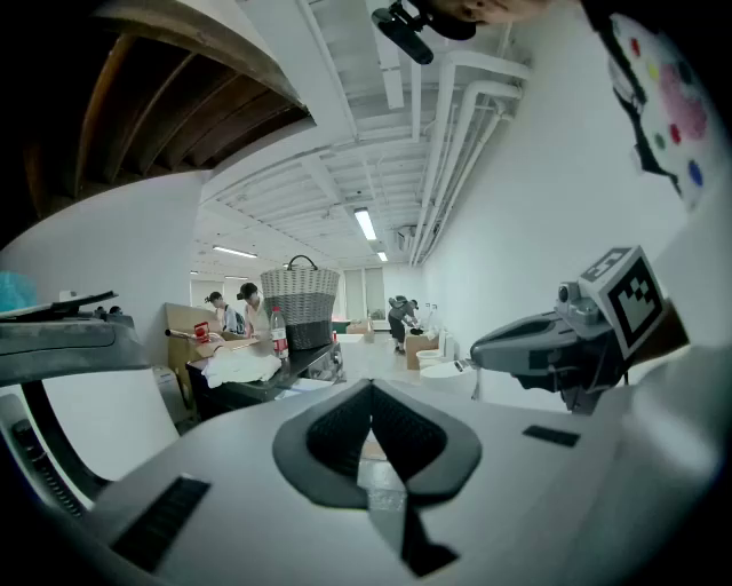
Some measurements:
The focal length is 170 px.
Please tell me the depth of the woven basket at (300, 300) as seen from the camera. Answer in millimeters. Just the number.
808

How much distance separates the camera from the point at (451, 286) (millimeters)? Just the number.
2719

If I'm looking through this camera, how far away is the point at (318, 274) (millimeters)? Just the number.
844

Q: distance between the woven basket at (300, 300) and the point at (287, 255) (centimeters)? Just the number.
445.2

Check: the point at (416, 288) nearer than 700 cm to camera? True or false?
True

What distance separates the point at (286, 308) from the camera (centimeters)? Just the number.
79.5

